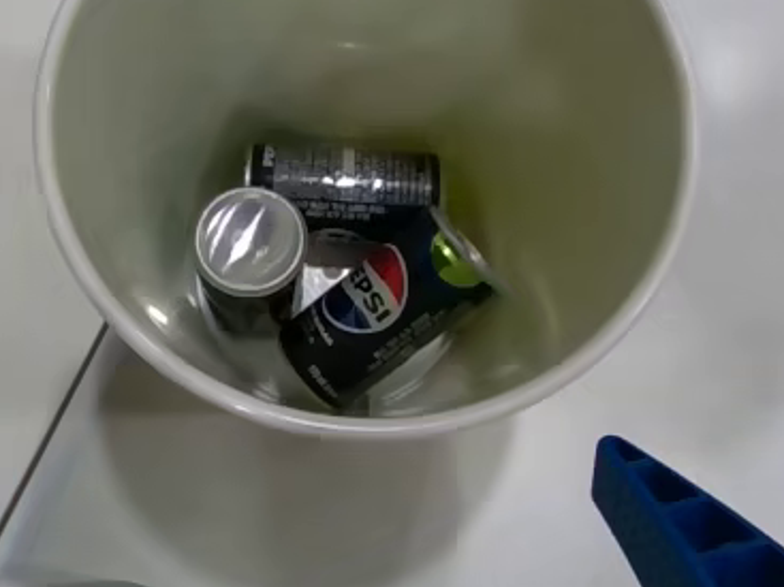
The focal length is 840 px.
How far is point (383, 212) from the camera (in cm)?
41.6
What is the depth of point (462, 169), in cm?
42.6
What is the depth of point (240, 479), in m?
0.446
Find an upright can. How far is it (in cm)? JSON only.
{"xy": [248, 240], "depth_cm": 36.3}
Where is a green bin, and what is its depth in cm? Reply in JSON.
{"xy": [95, 5], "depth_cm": 28.0}
